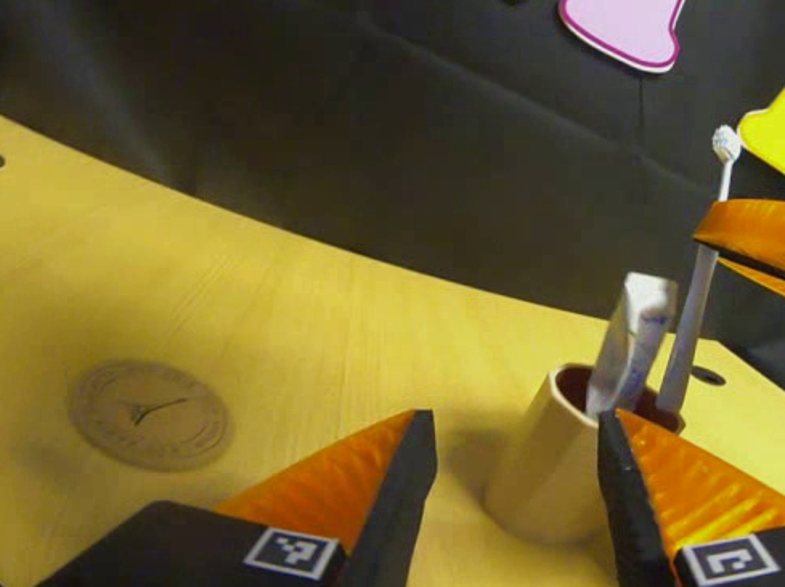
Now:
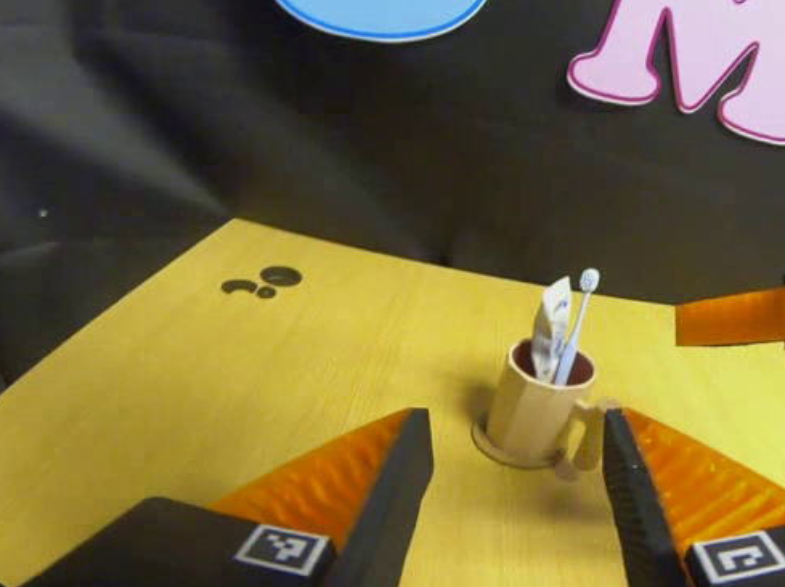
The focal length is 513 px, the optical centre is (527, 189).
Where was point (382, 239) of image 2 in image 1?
[117, 150]
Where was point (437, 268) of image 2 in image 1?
[179, 195]
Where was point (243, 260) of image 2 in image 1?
out of view
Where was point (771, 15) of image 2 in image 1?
out of view
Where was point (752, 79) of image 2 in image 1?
out of view
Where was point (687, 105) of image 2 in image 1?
out of view
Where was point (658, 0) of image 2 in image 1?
out of view
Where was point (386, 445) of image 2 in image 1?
on the gripper
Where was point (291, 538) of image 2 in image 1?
on the gripper
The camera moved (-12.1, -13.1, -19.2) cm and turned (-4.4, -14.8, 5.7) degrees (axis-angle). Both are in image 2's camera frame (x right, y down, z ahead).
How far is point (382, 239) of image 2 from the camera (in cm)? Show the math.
Match in image 1: (117, 150)
Lens distortion: too large to triangulate
Depth by eye: about 72.6 cm
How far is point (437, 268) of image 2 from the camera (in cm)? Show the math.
Match in image 1: (179, 195)
Lens distortion: too large to triangulate
Depth by eye: about 74.0 cm
